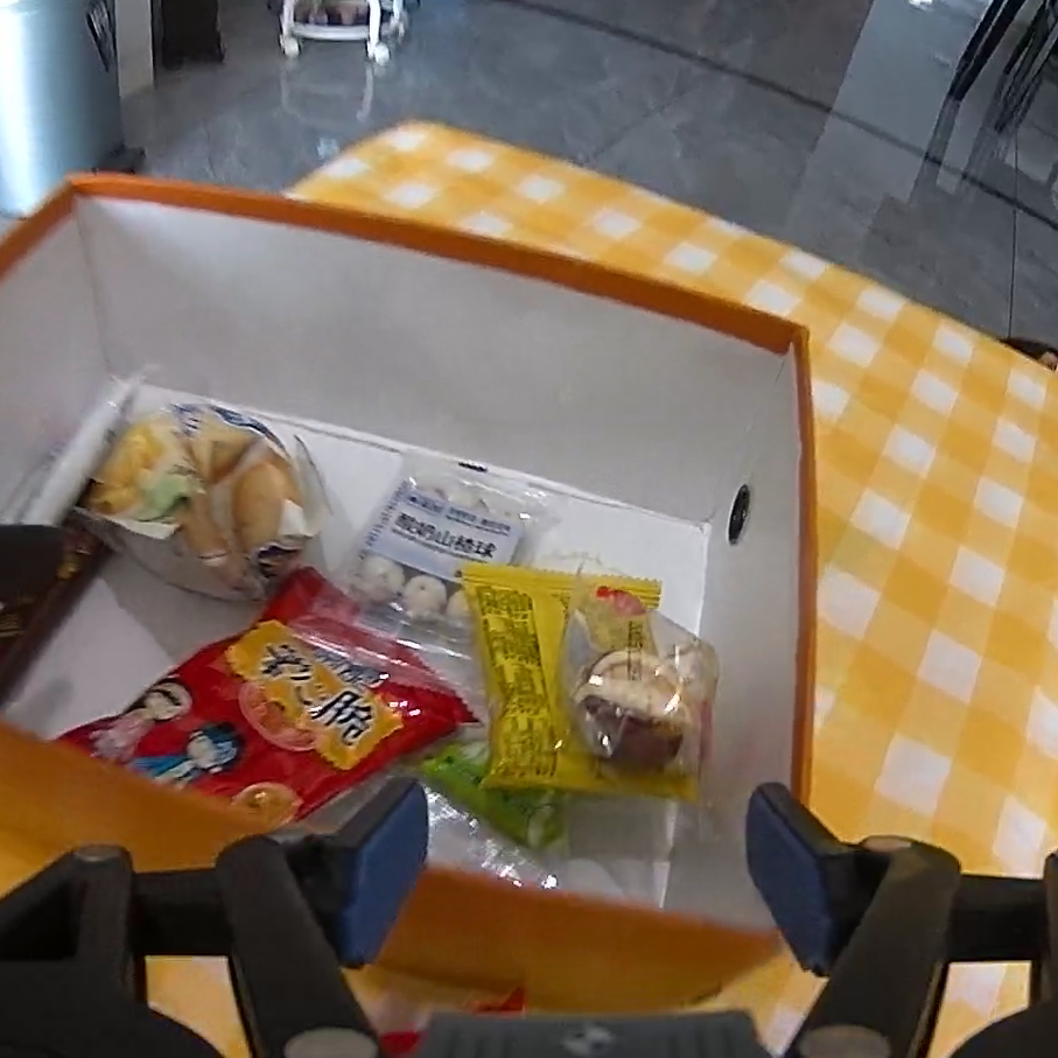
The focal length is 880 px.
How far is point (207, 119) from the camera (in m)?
1.255
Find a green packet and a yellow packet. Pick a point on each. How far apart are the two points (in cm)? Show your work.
Green packet: pixel (529, 819), depth ~ 24.8 cm
Yellow packet: pixel (522, 609), depth ~ 26.8 cm
Difference across the image ~ 6.1 cm
Depth difference = 26.8 - 24.8 = 2.0 cm
Straight-line distance = sqrt(difference across the image**2 + depth difference**2) = sqrt(6.1**2 + 2.0**2) = 6.4 cm
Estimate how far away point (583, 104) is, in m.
1.528
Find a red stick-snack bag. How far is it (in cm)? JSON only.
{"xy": [275, 720], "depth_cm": 25.4}
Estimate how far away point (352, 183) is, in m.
0.482
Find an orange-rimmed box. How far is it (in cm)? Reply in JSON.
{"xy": [379, 341], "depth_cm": 31.2}
